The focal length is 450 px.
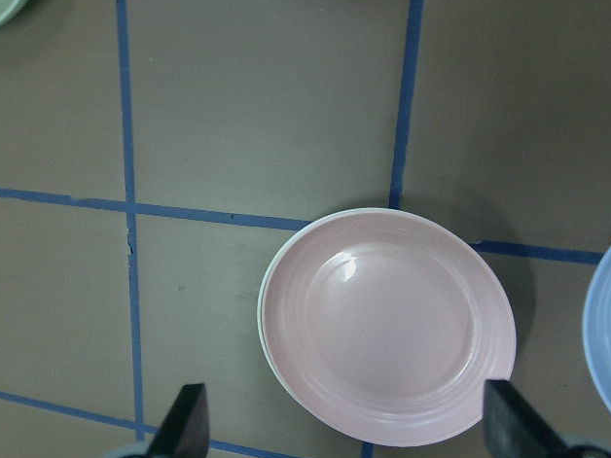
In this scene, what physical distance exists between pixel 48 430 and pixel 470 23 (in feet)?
1.973

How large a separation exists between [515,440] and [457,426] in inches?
10.75

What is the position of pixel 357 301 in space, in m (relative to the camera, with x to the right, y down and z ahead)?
(0.045, 0.063, 0.391)

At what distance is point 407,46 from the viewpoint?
34.2 centimetres

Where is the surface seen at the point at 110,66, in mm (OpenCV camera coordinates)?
(-174, -145, 403)

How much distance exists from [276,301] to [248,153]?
132mm

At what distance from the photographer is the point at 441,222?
1.200ft

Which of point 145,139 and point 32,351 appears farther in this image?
point 32,351

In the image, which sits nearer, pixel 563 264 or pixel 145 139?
pixel 563 264

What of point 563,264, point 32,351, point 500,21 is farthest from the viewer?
point 32,351

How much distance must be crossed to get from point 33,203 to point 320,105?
0.309 metres

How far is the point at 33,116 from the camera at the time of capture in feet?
1.420

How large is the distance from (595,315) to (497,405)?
0.242 meters

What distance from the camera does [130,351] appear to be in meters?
0.469

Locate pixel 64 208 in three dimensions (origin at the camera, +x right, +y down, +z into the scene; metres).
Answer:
(-0.239, -0.020, 0.448)

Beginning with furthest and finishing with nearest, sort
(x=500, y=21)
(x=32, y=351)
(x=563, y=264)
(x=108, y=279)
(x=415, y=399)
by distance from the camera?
(x=32, y=351), (x=108, y=279), (x=415, y=399), (x=563, y=264), (x=500, y=21)

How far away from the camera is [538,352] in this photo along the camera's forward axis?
1.220 feet

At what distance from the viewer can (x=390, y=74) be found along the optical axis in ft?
1.146

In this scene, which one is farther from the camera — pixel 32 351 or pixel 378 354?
pixel 32 351

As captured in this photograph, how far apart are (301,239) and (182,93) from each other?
0.165 meters

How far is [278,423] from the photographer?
1.467 ft

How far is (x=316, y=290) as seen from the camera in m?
0.395

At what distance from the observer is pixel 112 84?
1.333 feet
